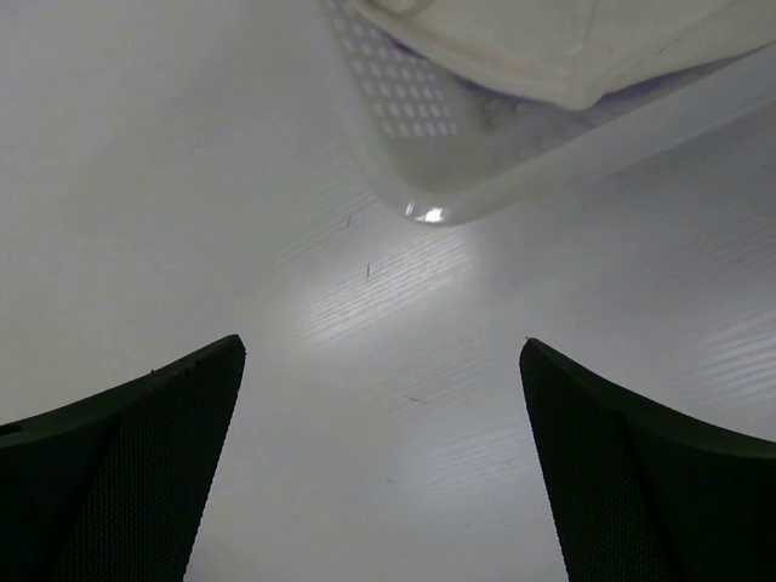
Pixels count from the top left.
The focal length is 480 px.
Query: Going by the photo, to move the basket at pixel 418,121 to where the white t-shirt at pixel 546,43 is, would you go right or left?
Result: right
Query: Is it true that advancing the gripper 20 centimeters would make its fingertips undershoot the white t-shirt at pixel 546,43? True or false?
Result: false
